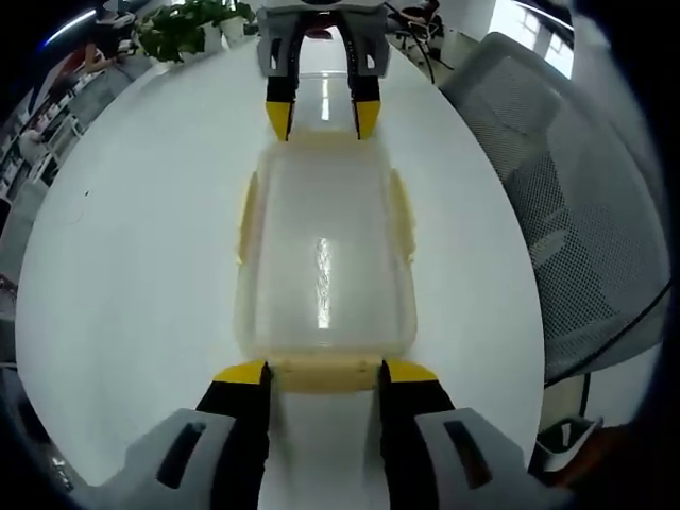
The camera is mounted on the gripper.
deeper object, the point at (177, 159) vs the yellow end latch seen at (325, 378): The point at (177, 159).
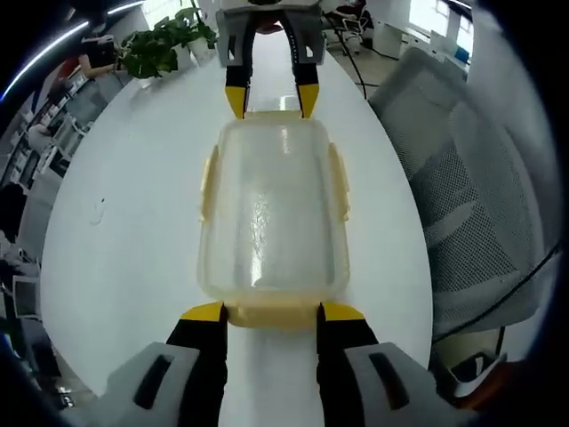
deeper object, the point at (273, 127) vs the point at (334, 116): The point at (334, 116).
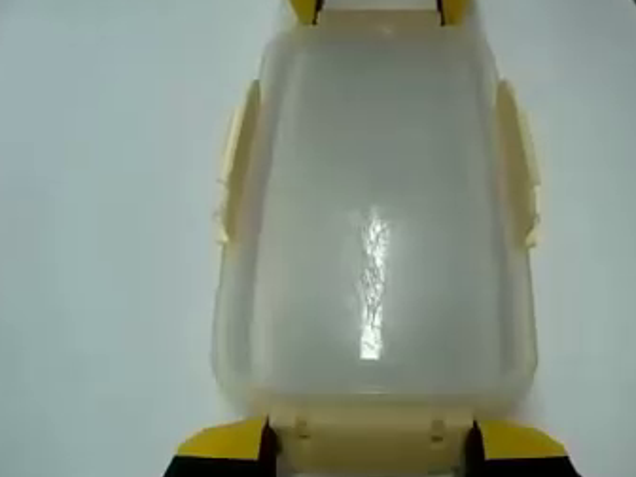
deeper object, the point at (264, 226) vs the point at (209, 449): The point at (264, 226).
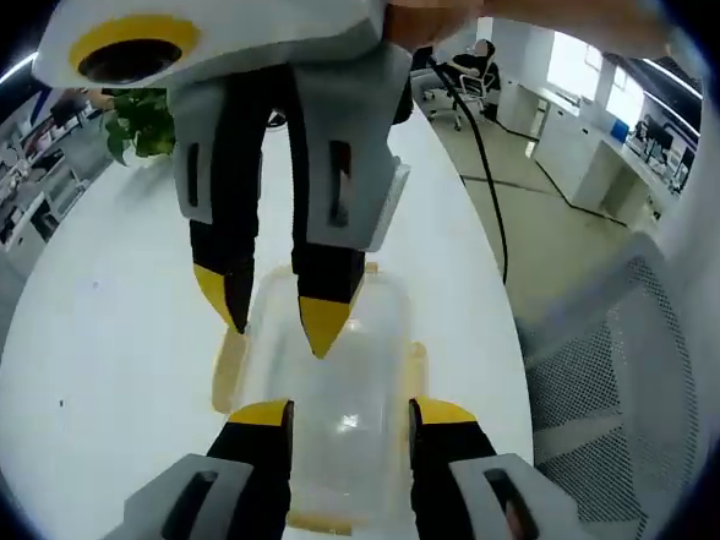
deeper object, the point at (436, 382) vs the point at (336, 229): The point at (436, 382).
